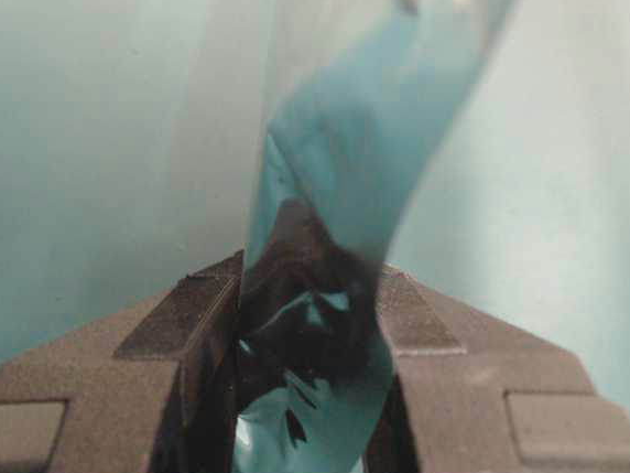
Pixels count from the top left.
The distance from the camera to the point at column 75, row 14 is 24.0 cm.
The point at column 93, row 421 appears at a camera distance of 7.5 cm.
Along the camera's viewing axis, the point at column 111, row 258 is 18.5 cm out.
Between the point at column 63, row 167 and the point at column 93, row 421, the distance is 14.1 cm.
In this image, the depth of the point at column 28, row 125 is roughly 21.1 cm.
